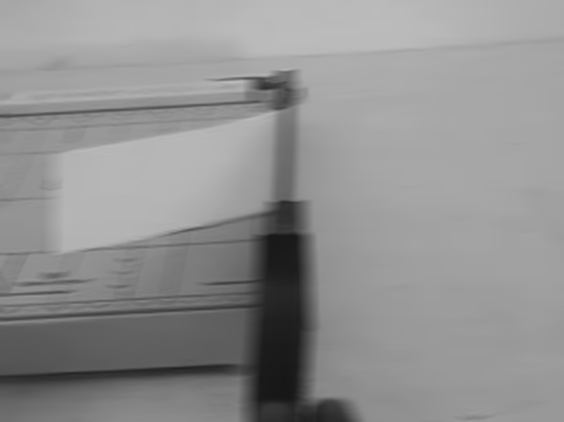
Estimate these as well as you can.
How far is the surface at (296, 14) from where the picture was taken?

About 65.5 centimetres.

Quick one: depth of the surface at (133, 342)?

About 36.7 centimetres.

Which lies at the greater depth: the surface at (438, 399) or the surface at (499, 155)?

The surface at (499, 155).

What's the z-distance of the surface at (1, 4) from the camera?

About 66.8 centimetres.

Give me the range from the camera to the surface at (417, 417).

About 34.6 centimetres.

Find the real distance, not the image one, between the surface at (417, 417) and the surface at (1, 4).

About 49.3 centimetres.

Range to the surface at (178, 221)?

About 41.8 centimetres.

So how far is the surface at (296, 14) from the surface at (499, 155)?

About 22.1 centimetres.

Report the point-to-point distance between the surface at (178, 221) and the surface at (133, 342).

About 7.5 centimetres.

